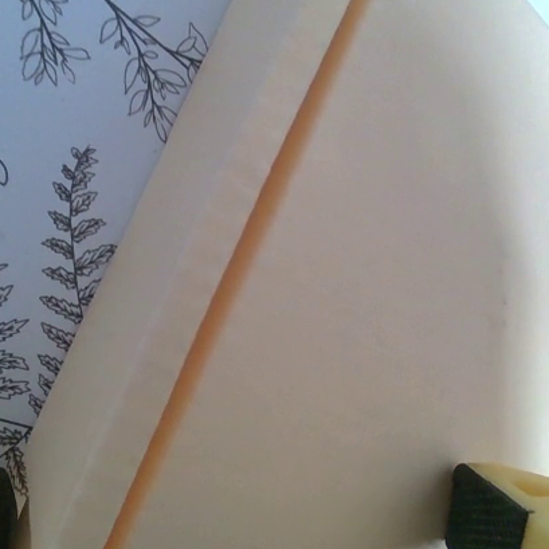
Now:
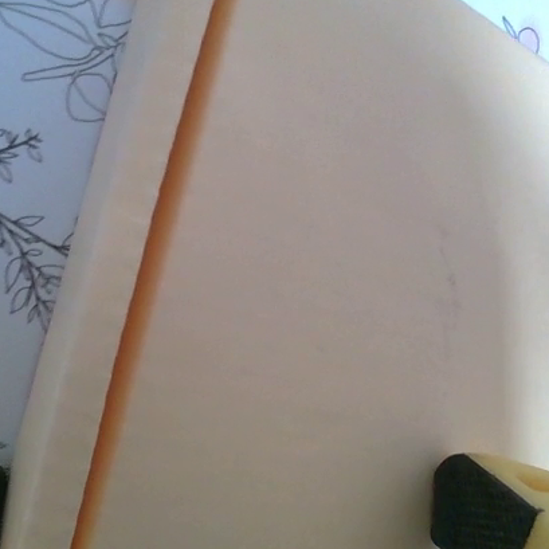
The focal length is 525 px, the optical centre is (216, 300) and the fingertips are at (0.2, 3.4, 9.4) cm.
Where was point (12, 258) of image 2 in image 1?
[131, 58]
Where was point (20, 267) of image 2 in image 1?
[138, 69]
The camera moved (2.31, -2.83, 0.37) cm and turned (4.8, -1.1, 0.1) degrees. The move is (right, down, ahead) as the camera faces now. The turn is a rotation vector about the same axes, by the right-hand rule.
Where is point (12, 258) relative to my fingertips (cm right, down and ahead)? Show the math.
In image 1: (131, 58)
Lens distortion: small
With the camera's turn undone = (131, 58) rotated by (-4.8, 1.1, -0.1) degrees = (144, 110)
Disparity in y = 110 − 258 = -148 px
Pixels from centre = 110 − 300 = -190 px
Depth = (focal length × move down − pixels from centre × move ahead) ÷ disparity = (525 × (-2.83) − (-190) × 0.37) ÷ (-148) = (-1485.75 − (-70.3)) ÷ (-148) = -1415.45 ÷ (-148) = 9.6 cm
Right of the camera = (x − centre x) × depth ÷ focal length = (12 − 216) × 9.6 ÷ 525 = -3.7 cm
Down from the camera = (y − centre y) × depth ÷ focal length = (258 − 300) × 9.6 ÷ 525 = -0.8 cm
From the fingertips = (right, down, depth) − fingertips = (-3.7, -0.8, 9.6) − (0.2, 3.4, 9.4) = (-3.9, -4.2, 0.2) cm
Between the fingers? no
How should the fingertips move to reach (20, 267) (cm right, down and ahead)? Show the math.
In image 1: (138, 69)
Lens distortion: small
With the camera's turn undone = (138, 69) rotated by (-4.8, 1.1, -0.1) degrees = (150, 120)
Disparity in y = 120 − 267 = -147 px
Pixels from centre = 120 − 300 = -180 px
Depth = (focal length × move down − pixels from centre × move ahead) ÷ disparity = (525 × (-2.83) − (-180) × 0.37) ÷ (-147) = (-1485.75 − (-66.6)) ÷ (-147) = -1419.15 ÷ (-147) = 9.7 cm
Right of the camera = (x − centre x) × depth ÷ focal length = (20 − 216) × 9.7 ÷ 525 = -3.6 cm
Down from the camera = (y − centre y) × depth ÷ focal length = (267 − 300) × 9.7 ÷ 525 = -0.6 cm
From the fingertips = (right, down, depth) − fingertips = (-3.6, -0.6, 9.7) − (0.2, 3.4, 9.4) = (-3.8, -4.0, 0.3) cm
Between the fingers? no
